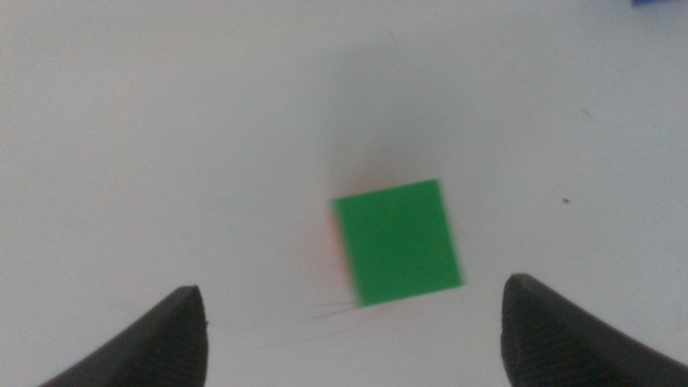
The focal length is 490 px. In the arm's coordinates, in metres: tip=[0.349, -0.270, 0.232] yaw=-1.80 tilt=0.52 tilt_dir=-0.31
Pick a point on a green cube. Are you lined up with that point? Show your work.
Green cube: at (397, 241)
Where the gripper would land: (350, 291)
Error right in the picture ≈ 0.020 m
Error up in the picture ≈ 0.020 m
Picture right, in the arm's axes = (cos(yaw), sin(yaw)) = (cos(-1.80), sin(-1.80)) = (-0.227, -0.974)
Picture up, in the arm's axes = (-sin(yaw), cos(yaw)) = (0.974, -0.227)
Move = error right × picture right + error up × picture up = 0.020 × (-0.227, -0.974) + 0.020 × (0.974, -0.227) = (0.015, -0.024) m
Target = tip + move = (0.349, -0.270) + (0.015, -0.024) = (0.364, -0.294) m
Distance to move = √(0.015² + (-0.024)²) = 0.028 m
Lined up (within 0.02 m)? 0.028 ≥ 0.02, so no
